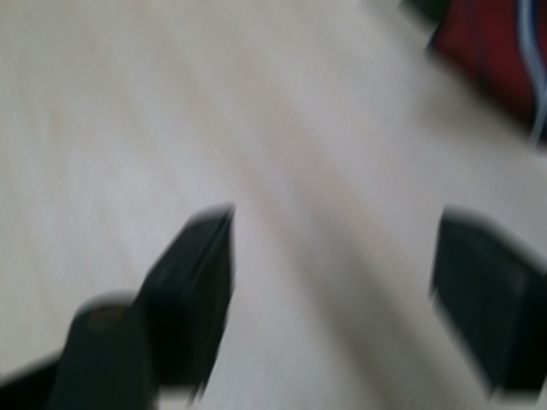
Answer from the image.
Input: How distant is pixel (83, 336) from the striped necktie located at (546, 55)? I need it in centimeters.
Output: Straight line: 15.9 centimetres.
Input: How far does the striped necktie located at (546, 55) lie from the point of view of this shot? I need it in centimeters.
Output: Somewhere near 13.0 centimetres.
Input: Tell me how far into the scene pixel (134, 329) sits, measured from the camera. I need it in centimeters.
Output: Looks like 6.4 centimetres.
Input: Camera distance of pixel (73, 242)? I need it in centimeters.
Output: Its depth is about 17.4 centimetres.
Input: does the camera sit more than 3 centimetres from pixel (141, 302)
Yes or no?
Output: yes
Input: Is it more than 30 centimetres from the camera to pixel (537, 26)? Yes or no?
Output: no
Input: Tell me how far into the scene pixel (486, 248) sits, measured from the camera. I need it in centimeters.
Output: I'd say 7.7 centimetres.
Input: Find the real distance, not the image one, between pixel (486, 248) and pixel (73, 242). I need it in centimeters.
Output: Straight line: 16.2 centimetres.
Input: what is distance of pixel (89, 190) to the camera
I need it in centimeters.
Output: The depth is 17.9 centimetres.
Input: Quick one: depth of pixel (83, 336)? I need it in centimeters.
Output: It's 6.3 centimetres away.
